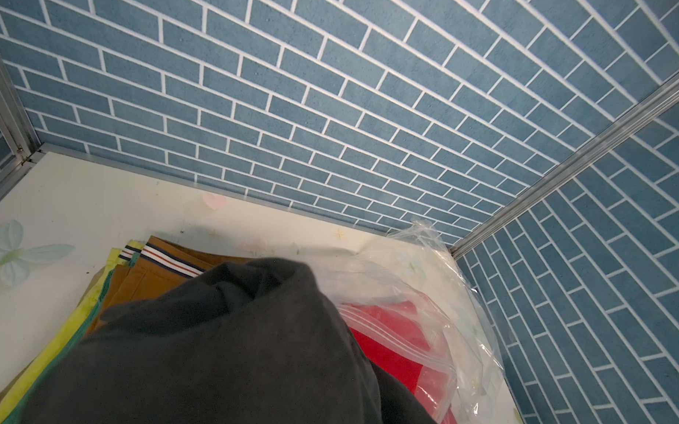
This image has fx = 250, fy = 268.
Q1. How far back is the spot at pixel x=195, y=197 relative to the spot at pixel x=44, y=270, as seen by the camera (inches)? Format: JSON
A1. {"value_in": 7.9}

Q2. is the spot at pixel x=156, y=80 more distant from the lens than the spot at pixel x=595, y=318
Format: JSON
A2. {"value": false}

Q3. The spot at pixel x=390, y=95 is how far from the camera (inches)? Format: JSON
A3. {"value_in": 20.5}

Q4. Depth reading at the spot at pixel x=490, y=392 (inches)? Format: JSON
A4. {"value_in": 24.6}

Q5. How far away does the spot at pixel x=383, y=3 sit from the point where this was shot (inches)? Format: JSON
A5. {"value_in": 16.4}

